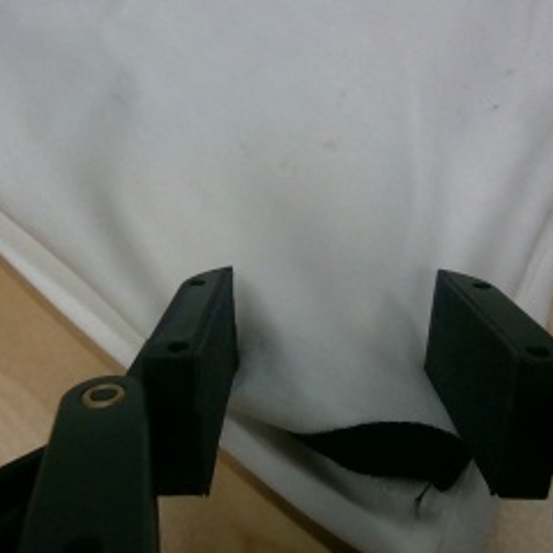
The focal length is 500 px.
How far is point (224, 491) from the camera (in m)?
0.10
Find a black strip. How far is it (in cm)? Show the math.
Position in the image: (390, 450)
Edge pixels: (315, 433), (466, 464)
Apparent size = √((466 − 315)² + (464 − 433)²) = 154 px
Actual size ≈ 2.6 cm
Distance = focal length × actual size ÷ apparent size = 500 × 2.6 ÷ 154 = 8.4 cm
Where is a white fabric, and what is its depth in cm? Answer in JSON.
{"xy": [344, 146], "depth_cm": 13.2}
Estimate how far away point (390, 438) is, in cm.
8.6
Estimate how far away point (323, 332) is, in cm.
10.1
